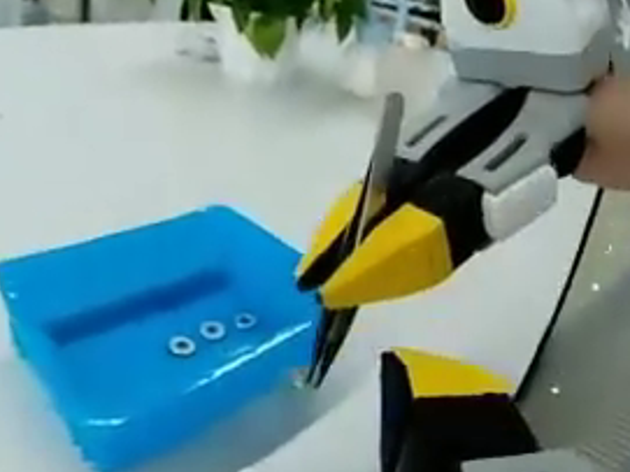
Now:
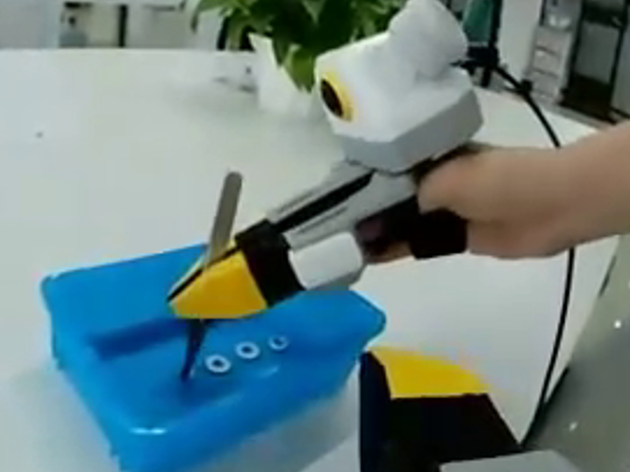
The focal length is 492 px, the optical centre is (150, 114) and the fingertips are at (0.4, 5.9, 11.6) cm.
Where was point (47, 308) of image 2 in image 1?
[2, 296]
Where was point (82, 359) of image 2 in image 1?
[40, 347]
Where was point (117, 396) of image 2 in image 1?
[75, 385]
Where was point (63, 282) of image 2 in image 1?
[17, 268]
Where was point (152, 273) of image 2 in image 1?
[107, 254]
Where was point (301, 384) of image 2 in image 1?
[269, 365]
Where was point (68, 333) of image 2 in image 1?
[25, 321]
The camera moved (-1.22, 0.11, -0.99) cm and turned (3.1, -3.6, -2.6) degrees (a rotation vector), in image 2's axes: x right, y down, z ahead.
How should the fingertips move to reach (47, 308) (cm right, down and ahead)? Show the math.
Same point in image 1: (2, 296)
Lens distortion: too large to triangulate
Estimated depth ≈ 23.9 cm
Right of the camera ≈ -5.4 cm
Down from the camera ≈ 10.1 cm
Offset = (right, down, depth) − fingertips = (-5.4, 10.1, 23.9) − (0.4, 5.9, 11.6) = (-5.8, 4.2, 12.3) cm
Is that point where the fingertips would close? no
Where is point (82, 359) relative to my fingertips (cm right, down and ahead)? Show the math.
Same point in image 1: (40, 347)
Lens distortion: too large to triangulate
Estimated depth ≈ 20.9 cm
Right of the camera ≈ -3.2 cm
Down from the camera ≈ 11.5 cm
Offset = (right, down, depth) − fingertips = (-3.2, 11.5, 20.9) − (0.4, 5.9, 11.6) = (-3.6, 5.6, 9.3) cm
Is that point where the fingertips would close? no
